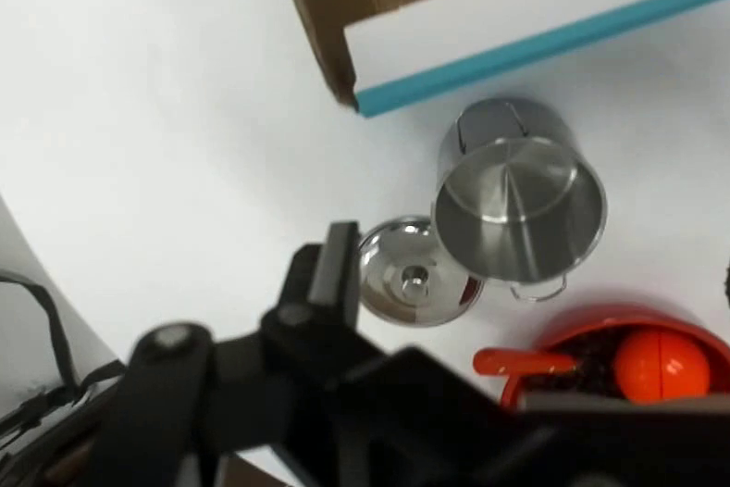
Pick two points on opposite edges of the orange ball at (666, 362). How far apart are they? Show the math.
Physical span: about 5.8 cm
Opposite edges: (613, 369), (708, 357)
Span in pixels = sqrt((708 - 613)^2 + (369 - 357)^2) = 96 px
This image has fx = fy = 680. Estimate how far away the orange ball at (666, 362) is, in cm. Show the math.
Depth = focal length * physical span / span in pixels = 680 * 5.8 / 96 = 41.1 cm
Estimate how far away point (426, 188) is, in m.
0.439
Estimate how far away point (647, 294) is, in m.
0.468
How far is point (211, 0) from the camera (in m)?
0.394
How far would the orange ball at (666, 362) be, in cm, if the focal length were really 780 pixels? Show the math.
Depth = focal length * physical span / span in pixels = 780 * 5.8 / 96 = 47.1 cm
